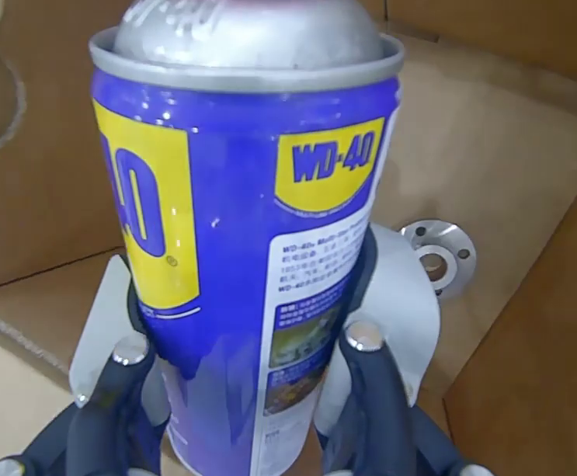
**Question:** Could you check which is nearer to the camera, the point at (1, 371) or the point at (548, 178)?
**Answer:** Going with the point at (1, 371).

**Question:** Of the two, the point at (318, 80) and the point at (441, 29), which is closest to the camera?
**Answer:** The point at (318, 80) is closer.

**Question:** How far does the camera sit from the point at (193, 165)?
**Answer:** Maybe 6.1 cm.

